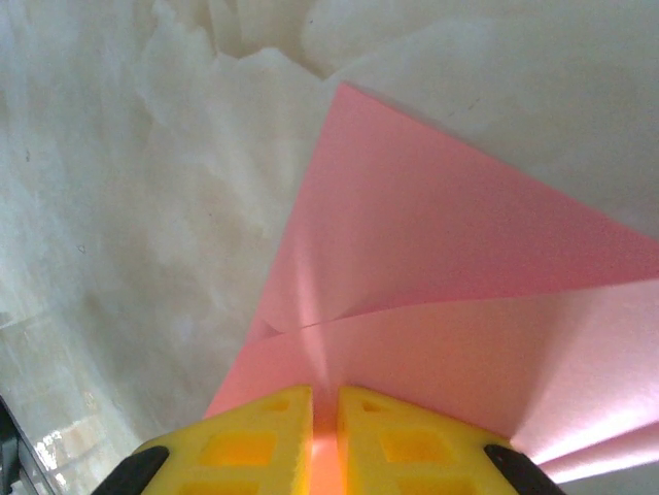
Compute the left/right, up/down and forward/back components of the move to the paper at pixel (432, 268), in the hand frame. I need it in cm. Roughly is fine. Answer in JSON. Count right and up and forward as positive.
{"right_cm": 2, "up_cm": 4, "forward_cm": 0}
